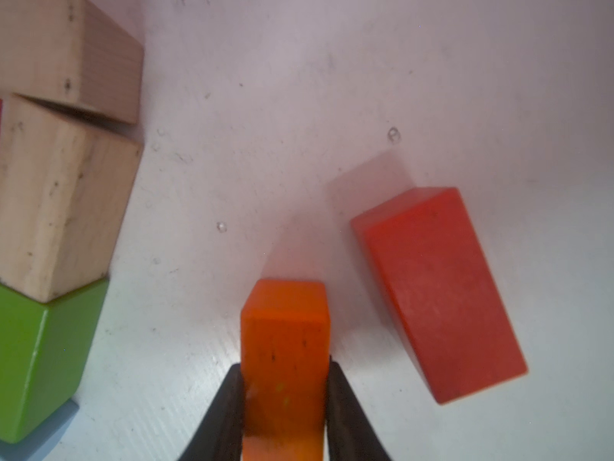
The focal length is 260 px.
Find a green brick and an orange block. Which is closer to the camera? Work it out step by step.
Green brick: at (27, 341), depth ≈ 10.1 cm
Orange block: at (286, 320), depth ≈ 8.0 cm
Comparison: 8.0 < 10.1
Answer: orange block
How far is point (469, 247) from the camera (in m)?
0.080
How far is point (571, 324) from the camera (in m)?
0.106
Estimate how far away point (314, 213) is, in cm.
10.8
